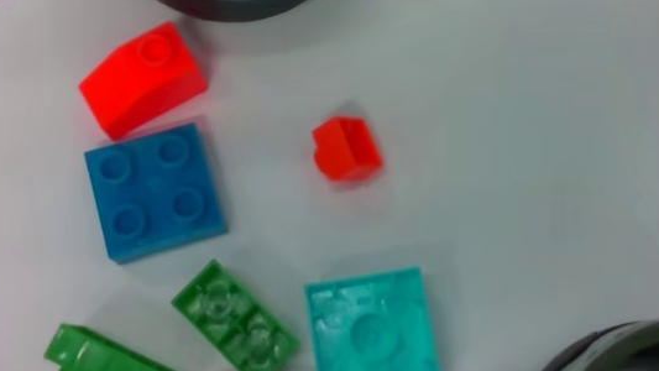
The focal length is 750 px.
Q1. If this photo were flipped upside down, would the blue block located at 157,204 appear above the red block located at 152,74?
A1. yes

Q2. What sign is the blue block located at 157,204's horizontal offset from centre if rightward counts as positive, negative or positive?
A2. negative

